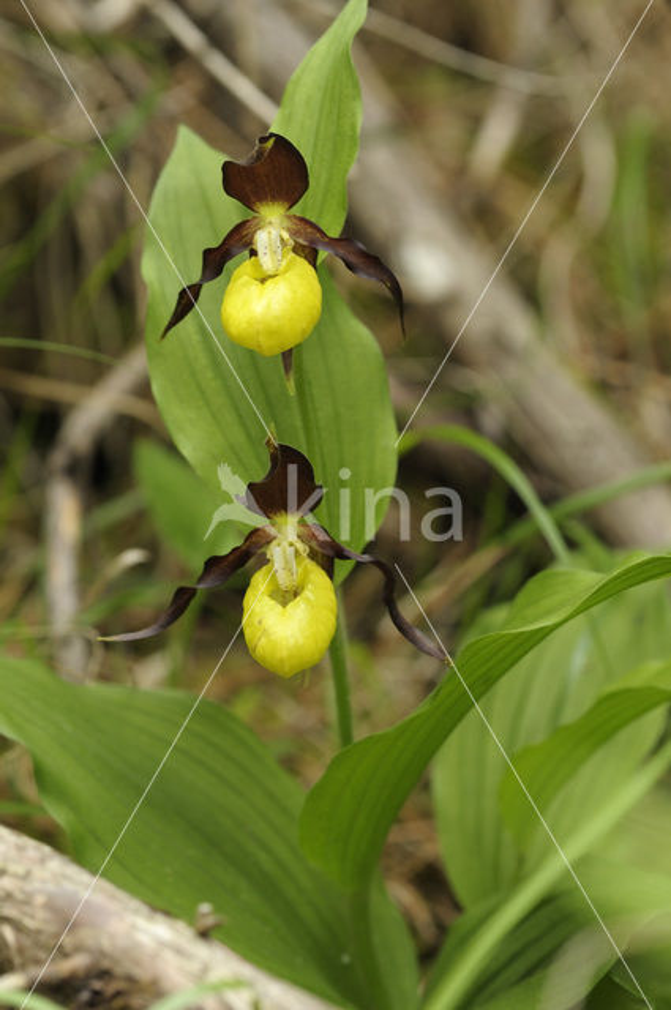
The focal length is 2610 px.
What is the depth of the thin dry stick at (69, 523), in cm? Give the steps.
Edges: (139, 343), (69, 677)
Real span ~ 12.4 cm
Span in the image = sqrt((139 - 69)**2 + (677 - 343)**2) = 341 px
Depth = focal length * real span / span in the image = 2610 * 12.4 / 341 = 94.9 cm
